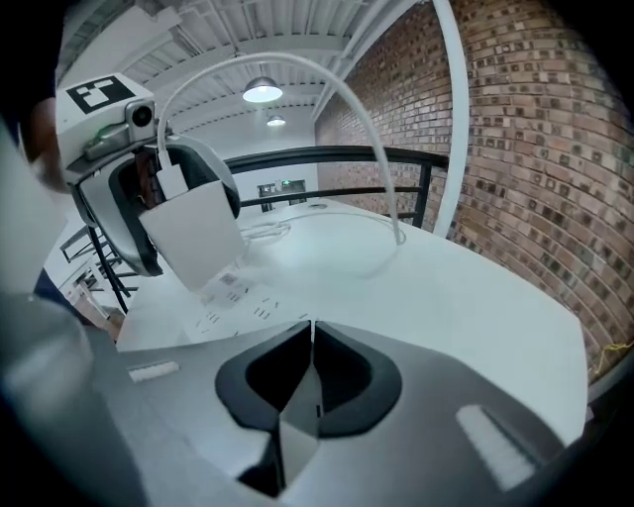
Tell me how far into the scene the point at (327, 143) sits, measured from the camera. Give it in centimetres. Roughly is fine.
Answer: 312cm.
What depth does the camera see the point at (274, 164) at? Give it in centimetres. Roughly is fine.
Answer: 62cm.
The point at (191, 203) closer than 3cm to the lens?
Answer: No.
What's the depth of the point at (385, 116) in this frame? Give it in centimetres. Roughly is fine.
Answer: 110cm.
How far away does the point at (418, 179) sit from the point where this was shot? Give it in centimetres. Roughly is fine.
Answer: 100cm.
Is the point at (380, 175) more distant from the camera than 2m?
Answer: No.
